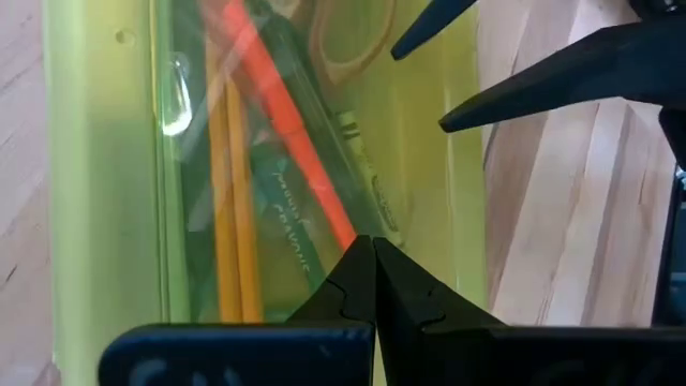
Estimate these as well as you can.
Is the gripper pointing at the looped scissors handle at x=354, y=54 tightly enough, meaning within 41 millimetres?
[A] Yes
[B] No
B
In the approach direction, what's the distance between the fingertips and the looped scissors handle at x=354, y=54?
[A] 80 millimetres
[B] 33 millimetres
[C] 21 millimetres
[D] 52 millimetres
A
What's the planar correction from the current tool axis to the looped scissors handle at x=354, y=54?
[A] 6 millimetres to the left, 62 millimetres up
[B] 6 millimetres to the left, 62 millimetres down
A
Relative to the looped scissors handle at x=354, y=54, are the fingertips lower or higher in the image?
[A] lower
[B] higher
A
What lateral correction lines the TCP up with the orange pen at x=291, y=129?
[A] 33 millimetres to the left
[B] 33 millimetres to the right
A
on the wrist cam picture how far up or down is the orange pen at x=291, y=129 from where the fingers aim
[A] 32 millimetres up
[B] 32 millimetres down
A
